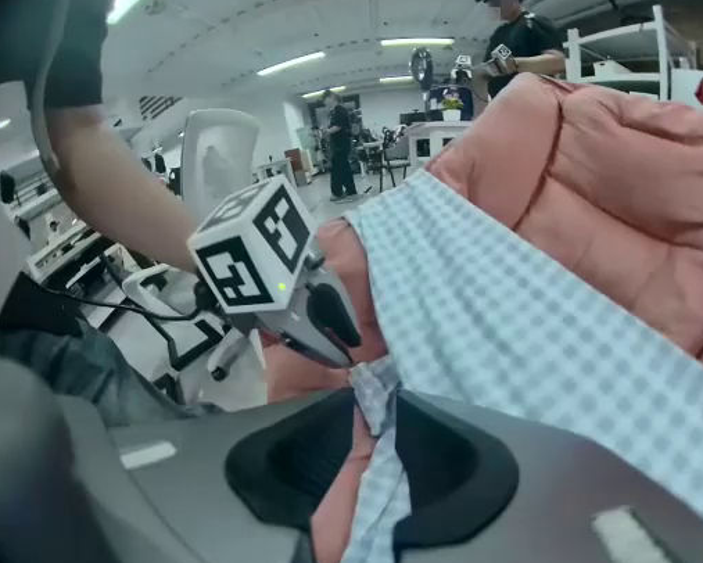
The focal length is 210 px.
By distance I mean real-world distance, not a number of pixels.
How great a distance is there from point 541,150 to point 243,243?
0.454 metres

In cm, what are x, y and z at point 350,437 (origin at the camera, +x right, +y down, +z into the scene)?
(-0.3, 8.9, 10.2)

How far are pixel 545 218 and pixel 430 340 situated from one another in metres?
0.282

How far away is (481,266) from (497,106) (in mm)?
340

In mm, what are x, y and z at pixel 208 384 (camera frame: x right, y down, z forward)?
(-674, 470, 825)

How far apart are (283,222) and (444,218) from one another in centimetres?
22.6

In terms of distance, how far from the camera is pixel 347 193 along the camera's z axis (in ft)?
10.389

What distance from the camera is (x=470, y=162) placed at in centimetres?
28.9

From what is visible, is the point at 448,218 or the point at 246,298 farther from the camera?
the point at 448,218

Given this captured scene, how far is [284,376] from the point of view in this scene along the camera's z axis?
0.987 feet

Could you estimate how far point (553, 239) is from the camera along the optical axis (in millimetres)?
226

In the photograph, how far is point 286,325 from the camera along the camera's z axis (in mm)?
180

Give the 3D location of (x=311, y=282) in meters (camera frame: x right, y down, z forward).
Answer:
(-0.042, 0.001, 0.215)

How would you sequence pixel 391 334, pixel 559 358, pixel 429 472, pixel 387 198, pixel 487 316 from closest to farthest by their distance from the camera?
1. pixel 429 472
2. pixel 559 358
3. pixel 487 316
4. pixel 391 334
5. pixel 387 198

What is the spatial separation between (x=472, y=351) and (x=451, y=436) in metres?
0.141

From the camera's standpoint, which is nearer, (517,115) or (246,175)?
(517,115)

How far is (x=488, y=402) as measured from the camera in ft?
0.430

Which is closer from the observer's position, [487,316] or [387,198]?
[487,316]

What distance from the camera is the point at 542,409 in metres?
0.099

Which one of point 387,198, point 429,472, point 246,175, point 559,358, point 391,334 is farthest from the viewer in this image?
point 246,175

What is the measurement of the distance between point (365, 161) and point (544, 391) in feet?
16.868

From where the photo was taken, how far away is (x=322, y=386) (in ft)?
0.943

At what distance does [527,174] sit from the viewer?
255 millimetres
